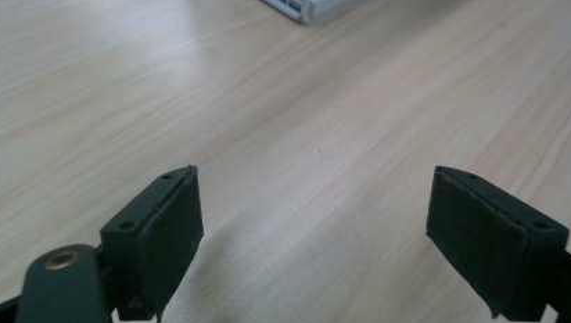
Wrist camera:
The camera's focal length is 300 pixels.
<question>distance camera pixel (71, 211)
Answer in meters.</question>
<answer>approximately 0.122m</answer>
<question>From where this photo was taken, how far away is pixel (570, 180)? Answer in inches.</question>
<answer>approximately 5.6in</answer>
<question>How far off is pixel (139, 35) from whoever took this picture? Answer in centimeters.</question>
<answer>approximately 18.4cm</answer>
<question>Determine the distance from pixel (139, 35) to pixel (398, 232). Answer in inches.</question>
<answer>approximately 7.2in</answer>
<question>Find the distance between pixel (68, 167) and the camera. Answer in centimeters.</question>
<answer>approximately 13.3cm</answer>
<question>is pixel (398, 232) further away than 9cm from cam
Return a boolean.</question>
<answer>true</answer>
